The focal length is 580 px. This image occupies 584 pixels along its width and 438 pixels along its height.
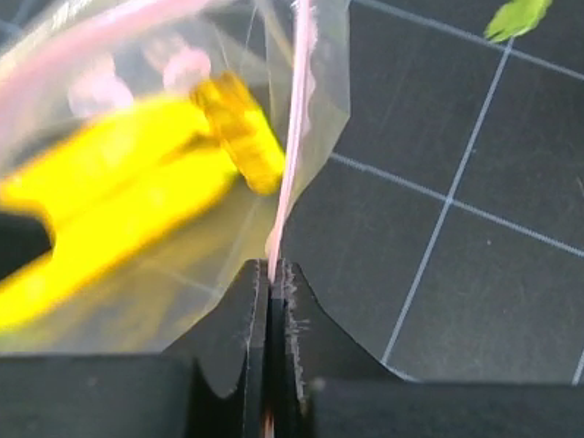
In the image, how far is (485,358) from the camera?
1.102ft

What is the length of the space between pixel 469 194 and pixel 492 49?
98mm

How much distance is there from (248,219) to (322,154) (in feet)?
0.20

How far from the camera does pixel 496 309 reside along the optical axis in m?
0.34

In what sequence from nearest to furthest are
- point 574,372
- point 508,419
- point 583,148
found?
point 508,419 < point 574,372 < point 583,148

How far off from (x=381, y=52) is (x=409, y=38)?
2.0cm

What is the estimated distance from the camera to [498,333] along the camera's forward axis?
0.34m

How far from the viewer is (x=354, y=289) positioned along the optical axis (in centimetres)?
34.7

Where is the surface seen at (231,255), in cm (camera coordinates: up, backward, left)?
(-2.2, -35.4, 3.7)

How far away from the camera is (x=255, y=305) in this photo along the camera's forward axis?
0.11 m

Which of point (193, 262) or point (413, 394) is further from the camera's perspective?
point (193, 262)

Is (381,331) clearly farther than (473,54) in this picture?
No

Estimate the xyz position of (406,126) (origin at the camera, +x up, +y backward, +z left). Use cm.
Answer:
(5.9, -36.4, -7.2)

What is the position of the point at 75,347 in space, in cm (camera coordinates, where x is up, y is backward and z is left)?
(-7.8, -34.6, 13.2)

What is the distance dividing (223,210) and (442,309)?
146mm

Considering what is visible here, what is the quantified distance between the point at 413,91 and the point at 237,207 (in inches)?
5.30

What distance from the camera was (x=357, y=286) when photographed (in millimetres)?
348

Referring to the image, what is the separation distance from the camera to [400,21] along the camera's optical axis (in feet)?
1.24

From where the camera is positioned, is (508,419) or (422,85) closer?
(508,419)

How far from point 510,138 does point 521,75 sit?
4.3 centimetres

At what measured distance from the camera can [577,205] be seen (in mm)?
349

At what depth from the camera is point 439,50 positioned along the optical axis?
1.221 ft

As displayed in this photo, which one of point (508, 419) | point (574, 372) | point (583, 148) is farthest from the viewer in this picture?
point (583, 148)
